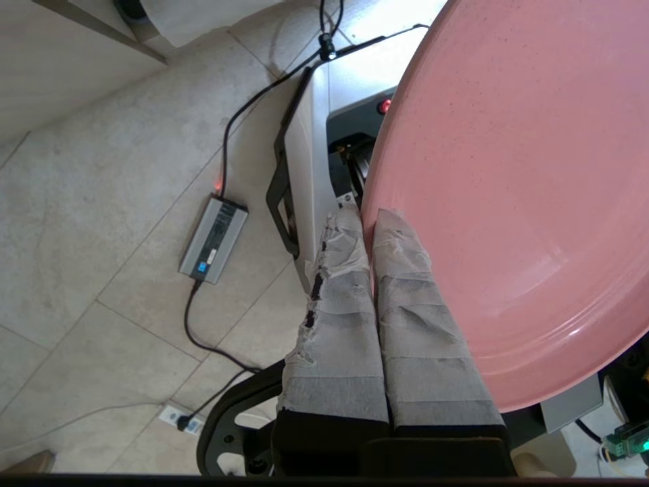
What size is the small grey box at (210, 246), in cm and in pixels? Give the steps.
Real size ≈ 21.7 cm
Opposite edges: (196, 279), (230, 202)
Size in the image = √((230 - 196)² + (279 - 202)²) = 84 px
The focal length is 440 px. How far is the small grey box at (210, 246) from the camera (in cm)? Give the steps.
Distance from the camera = focal length × real size / size in the image = 440 × 21.7 / 84 = 113.7 cm
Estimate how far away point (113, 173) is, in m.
1.019
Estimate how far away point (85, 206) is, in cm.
102.8
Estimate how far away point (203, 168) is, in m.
1.065
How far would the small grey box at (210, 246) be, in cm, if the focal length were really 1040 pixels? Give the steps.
Distance from the camera = focal length × real size / size in the image = 1040 × 21.7 / 84 = 268.7 cm
